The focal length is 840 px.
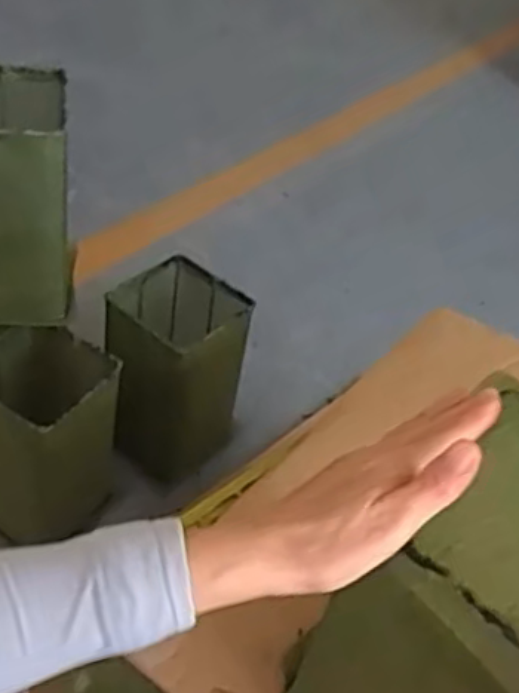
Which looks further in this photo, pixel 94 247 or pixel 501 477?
pixel 94 247

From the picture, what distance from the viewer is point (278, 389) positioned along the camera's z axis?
127.2 cm

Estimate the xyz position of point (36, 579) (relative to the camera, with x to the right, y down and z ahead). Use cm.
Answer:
(-10.7, 11.1, 38.7)

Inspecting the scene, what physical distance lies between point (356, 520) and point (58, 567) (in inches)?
5.65

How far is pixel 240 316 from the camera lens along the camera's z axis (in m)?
1.04

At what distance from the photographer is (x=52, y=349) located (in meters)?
0.96

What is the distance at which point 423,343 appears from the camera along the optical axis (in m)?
0.92

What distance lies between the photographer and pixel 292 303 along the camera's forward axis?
142.3 centimetres

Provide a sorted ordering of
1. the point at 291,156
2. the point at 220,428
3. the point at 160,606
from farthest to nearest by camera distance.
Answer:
the point at 291,156
the point at 220,428
the point at 160,606

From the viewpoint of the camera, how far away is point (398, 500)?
0.40m

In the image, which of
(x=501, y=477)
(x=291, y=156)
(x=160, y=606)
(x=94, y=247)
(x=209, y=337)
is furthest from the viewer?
(x=291, y=156)

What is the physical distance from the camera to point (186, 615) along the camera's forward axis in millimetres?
396

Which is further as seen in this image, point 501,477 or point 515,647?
point 501,477

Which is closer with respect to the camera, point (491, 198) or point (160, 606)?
point (160, 606)

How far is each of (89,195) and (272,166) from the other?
1.207 feet

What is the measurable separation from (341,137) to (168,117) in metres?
0.39

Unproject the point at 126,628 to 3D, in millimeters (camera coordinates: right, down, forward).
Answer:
(-63, 132, 385)

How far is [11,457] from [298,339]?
0.60m

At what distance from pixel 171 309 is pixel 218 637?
54.0cm

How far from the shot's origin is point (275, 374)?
1.29m

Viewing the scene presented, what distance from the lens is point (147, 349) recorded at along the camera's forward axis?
0.99 metres

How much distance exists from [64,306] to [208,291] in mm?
191

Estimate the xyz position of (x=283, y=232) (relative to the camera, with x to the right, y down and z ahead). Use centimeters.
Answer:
(4.0, -20.6, 152.5)
